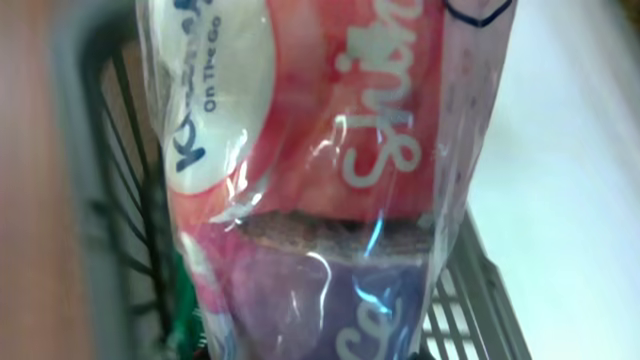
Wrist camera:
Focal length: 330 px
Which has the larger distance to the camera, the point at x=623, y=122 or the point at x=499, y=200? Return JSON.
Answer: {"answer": "point at x=499, y=200"}
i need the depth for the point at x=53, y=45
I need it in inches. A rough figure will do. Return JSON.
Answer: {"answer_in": 7}
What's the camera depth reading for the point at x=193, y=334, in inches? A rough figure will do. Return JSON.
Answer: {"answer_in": 13}
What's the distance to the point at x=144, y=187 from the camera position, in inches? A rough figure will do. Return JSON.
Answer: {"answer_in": 14}
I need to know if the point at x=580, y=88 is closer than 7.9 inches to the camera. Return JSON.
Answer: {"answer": false}
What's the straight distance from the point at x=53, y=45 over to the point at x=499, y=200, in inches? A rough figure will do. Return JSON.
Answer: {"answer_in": 17}
